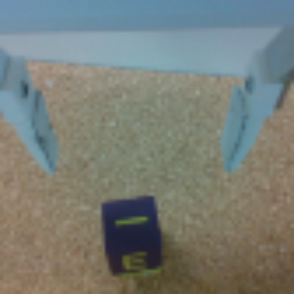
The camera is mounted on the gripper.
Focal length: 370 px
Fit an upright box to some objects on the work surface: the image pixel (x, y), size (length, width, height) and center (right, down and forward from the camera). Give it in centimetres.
1. dark purple cube: [131, 229], [3.4, 3.3, 7.4], [-0.9, 6.9, 25.1] cm

